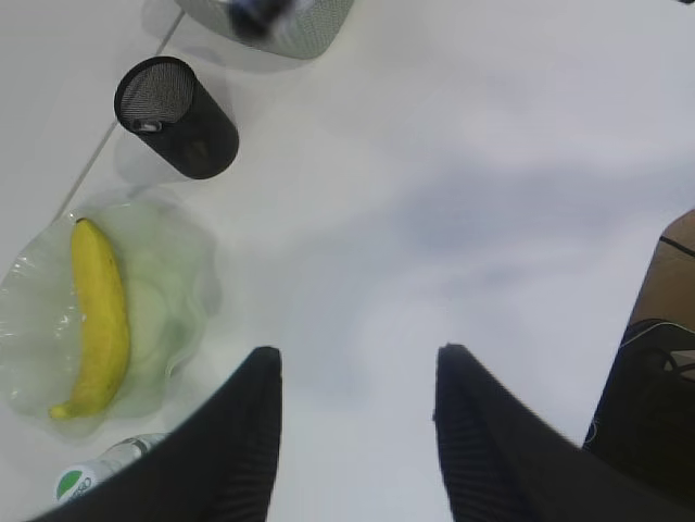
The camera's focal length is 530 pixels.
Q1. What left-right shift would put the TCP in line with the bottle located at column 80, row 477?
A1. 165 mm to the left

Q2. Ignoring left-right and up-down, how far ahead of the fingers along the approach axis is the bottle located at column 80, row 477?
A2. 151 mm

Q3. Determine the vertical component, in the gripper camera image, of the bottle located at column 80, row 477's offset from the gripper's pointing line.
A3. 177 mm down

